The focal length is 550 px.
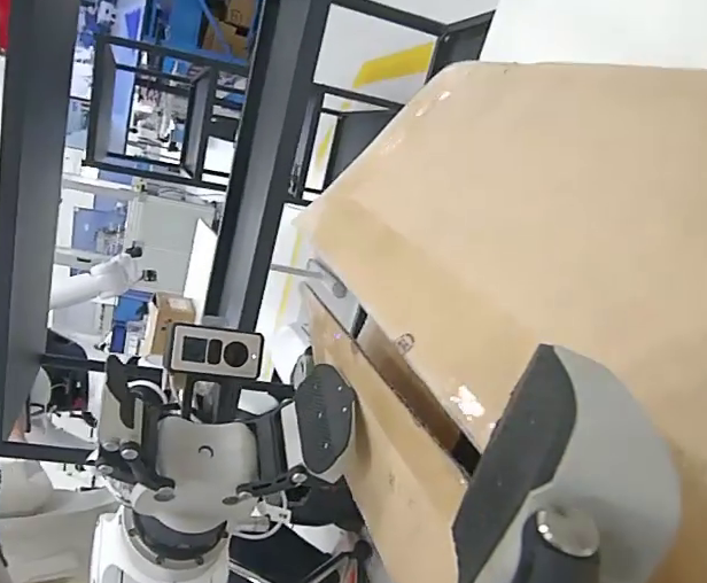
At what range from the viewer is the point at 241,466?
293 mm

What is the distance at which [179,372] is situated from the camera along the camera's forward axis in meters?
0.337

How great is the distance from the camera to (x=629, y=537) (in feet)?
0.261

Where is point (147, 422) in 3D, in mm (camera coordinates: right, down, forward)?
(-102, 69, 262)

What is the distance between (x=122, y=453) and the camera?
25.5cm

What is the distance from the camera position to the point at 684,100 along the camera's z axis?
6.51 inches

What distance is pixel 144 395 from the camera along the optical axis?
26.4 centimetres

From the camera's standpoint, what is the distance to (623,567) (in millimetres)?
80

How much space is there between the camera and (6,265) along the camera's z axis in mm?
615

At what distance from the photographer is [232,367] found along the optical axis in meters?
0.347

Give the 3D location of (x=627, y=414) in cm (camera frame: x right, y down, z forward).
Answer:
(4.0, 1.9, 8.7)

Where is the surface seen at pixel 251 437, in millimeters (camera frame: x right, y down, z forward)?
(-57, 87, 302)
